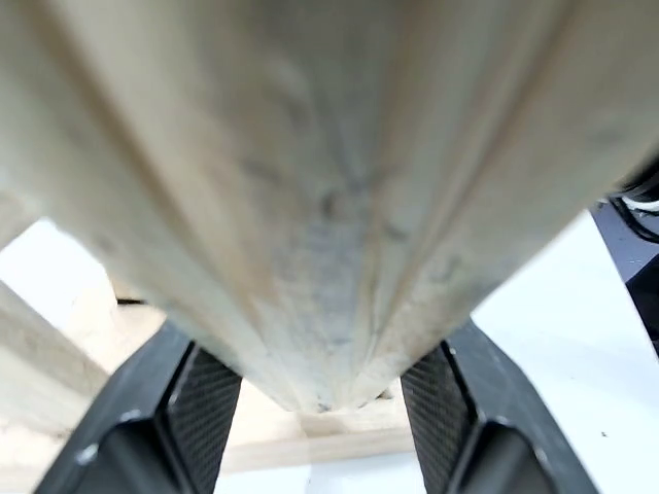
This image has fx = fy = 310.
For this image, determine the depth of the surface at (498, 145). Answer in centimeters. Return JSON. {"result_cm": 3.7}
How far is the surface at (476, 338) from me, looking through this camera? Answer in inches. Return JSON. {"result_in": 2.6}
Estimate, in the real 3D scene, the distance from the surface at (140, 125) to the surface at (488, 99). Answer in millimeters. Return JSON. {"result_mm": 38}
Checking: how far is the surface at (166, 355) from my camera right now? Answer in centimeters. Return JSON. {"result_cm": 6.3}
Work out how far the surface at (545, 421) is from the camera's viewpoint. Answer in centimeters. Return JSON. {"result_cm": 5.6}
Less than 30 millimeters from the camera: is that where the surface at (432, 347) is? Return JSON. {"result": false}
